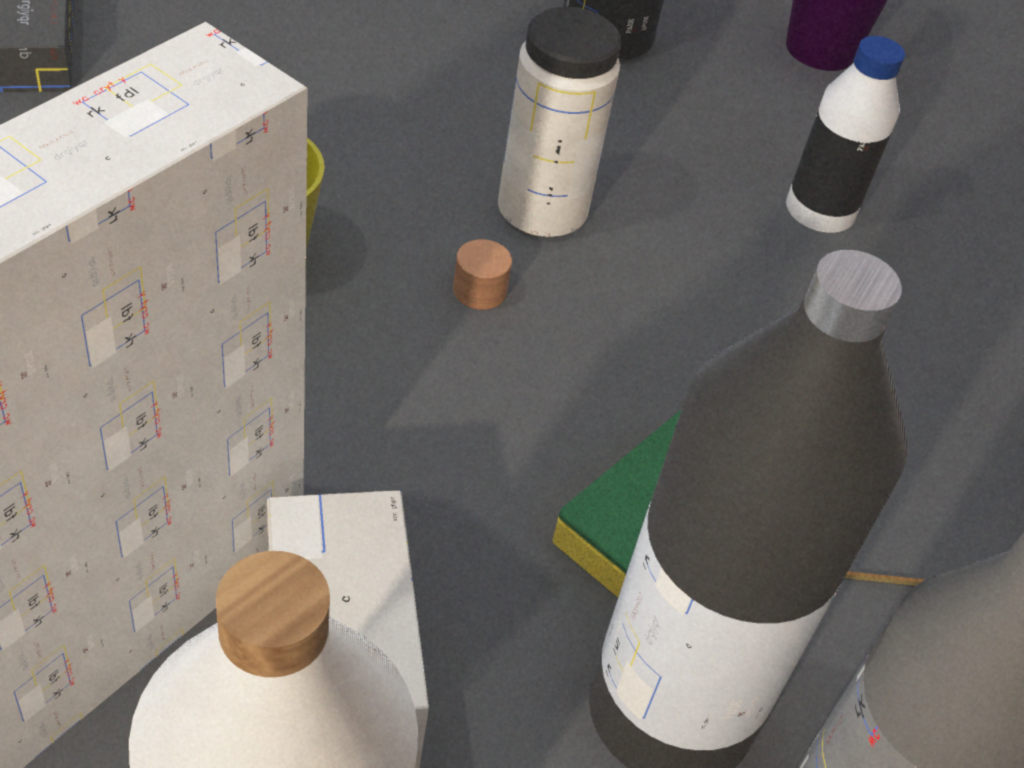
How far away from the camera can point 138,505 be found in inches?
23.36

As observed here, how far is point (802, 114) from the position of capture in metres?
1.058

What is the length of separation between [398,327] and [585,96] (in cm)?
18.4

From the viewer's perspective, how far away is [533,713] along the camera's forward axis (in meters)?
0.694

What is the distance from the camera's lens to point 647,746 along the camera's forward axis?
65.7 centimetres

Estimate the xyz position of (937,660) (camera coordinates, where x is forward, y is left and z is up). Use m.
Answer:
(0.506, -0.158, -0.103)

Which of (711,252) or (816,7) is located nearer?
(711,252)

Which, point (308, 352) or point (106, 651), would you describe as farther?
point (308, 352)

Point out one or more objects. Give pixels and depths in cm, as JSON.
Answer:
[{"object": "jar", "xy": [558, 120], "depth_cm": 84.9}]

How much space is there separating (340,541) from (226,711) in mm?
287

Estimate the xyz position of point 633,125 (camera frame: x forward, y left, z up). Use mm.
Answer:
(1023, -91, 194)

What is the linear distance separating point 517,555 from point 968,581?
30.2 centimetres

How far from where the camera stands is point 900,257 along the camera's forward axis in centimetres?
96.1

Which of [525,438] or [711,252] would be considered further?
[711,252]

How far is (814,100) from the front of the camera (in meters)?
1.072

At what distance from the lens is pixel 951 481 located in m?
0.830

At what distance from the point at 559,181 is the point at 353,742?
21.74 inches

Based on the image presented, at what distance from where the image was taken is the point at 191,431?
59.4cm
